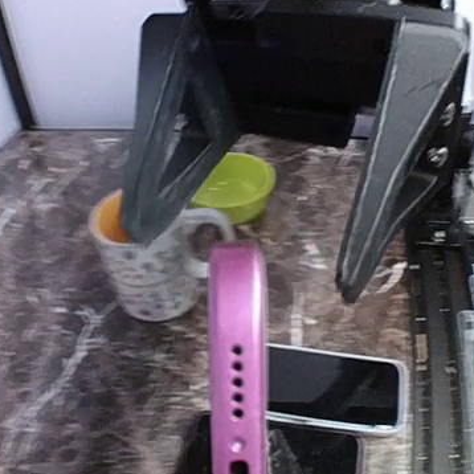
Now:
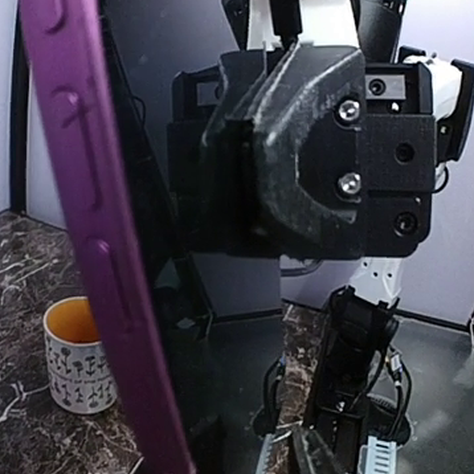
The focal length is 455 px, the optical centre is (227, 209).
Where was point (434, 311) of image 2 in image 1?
out of view
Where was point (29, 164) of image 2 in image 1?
[26, 76]
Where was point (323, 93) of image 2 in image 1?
moved
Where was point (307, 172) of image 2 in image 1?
moved
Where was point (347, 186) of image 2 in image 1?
out of view
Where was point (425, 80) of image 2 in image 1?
moved
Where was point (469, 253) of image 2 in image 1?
out of view
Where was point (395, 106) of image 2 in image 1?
moved
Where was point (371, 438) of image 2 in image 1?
out of view
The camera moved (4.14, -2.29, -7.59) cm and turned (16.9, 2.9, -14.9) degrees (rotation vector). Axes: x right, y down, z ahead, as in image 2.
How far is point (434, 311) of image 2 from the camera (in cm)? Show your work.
Same point in image 1: out of view, so can't triangulate
Depth ≈ 78.5 cm
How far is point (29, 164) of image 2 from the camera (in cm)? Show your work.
Same point in image 1: (26, 76)
Lens distortion: too large to triangulate
Depth ≈ 97.0 cm
